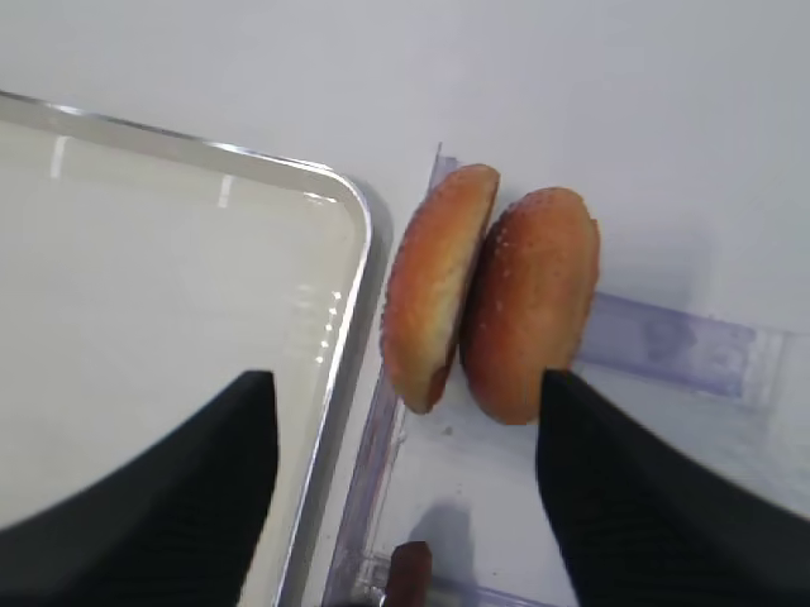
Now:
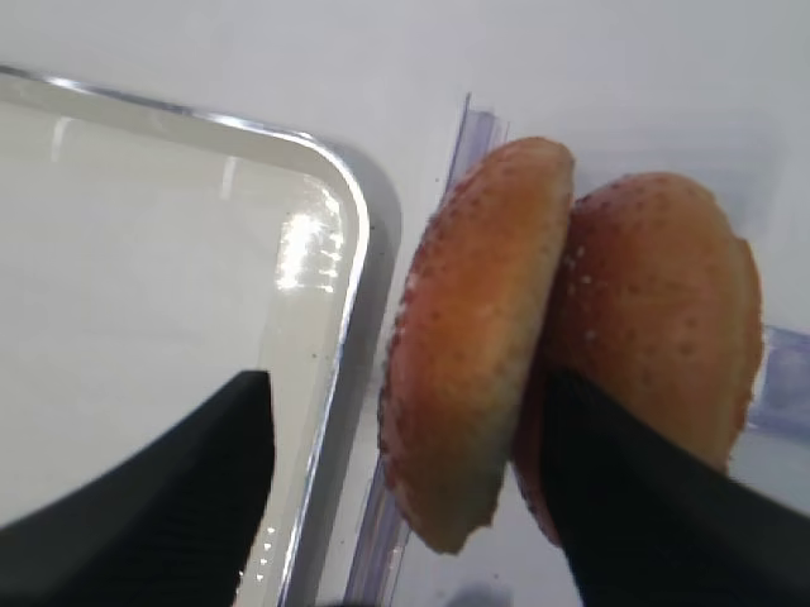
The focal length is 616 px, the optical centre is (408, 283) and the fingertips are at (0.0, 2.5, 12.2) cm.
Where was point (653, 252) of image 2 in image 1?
[542, 225]
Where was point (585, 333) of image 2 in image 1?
[504, 272]
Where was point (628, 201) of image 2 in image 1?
[532, 201]
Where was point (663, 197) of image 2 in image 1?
[552, 197]
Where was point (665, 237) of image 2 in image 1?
[548, 217]
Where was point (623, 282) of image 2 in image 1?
[524, 242]
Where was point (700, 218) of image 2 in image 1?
[570, 207]
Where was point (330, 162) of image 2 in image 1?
[342, 183]
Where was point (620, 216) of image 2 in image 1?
[526, 209]
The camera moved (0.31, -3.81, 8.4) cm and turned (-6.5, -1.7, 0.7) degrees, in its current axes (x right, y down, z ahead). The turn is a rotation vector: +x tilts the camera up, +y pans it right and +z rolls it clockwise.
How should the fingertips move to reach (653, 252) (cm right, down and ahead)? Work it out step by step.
In image 1: (542, 225)
Lens distortion: small
Corrected for the turn = (542, 225) rotated by (6.5, 1.7, -0.7) degrees = (563, 151)
Parallax in y = 151 - 252 = -101 px
Pixels from centre = 151 - 283 = -132 px
Depth = (focal length * move down - pixels from centre * move ahead) / parallax = (616 * (-3.81) - (-132) * 8.4) / (-101) = (-2346.96 - (-1108.8)) / (-101) = -1238.16 / (-101) = 12.3 cm
Right of the camera = (x - centre x) * depth / focal length = (653 - 408) * 12.3 / 616 = 4.9 cm
Down from the camera = (y - centre y) * depth / focal length = (252 - 283) * 12.3 / 616 = -0.6 cm
Offset = (right, down, depth) - fingertips = (4.9, -0.6, 12.3) - (0.0, 2.5, 12.2) = (4.9, -3.1, 0.1) cm
Between the fingers? no
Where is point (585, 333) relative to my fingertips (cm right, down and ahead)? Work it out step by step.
In image 1: (504, 272)
Lens distortion: small
Corrected for the turn = (504, 272) rotated by (6.5, 1.7, -0.7) degrees = (523, 200)
Parallax in y = 200 - 333 = -133 px
Pixels from centre = 200 - 283 = -83 px
Depth = (focal length * move down - pixels from centre * move ahead) / parallax = (616 * (-3.81) - (-83) * 8.4) / (-133) = (-2346.96 - (-697.2)) / (-133) = -1649.76 / (-133) = 12.4 cm
Right of the camera = (x - centre x) * depth / focal length = (585 - 408) * 12.4 / 616 = 3.6 cm
Down from the camera = (y - centre y) * depth / focal length = (333 - 283) * 12.4 / 616 = 1.0 cm
Offset = (right, down, depth) - fingertips = (3.6, 1.0, 12.4) - (0.0, 2.5, 12.2) = (3.6, -1.5, 0.2) cm
Between the fingers? maybe
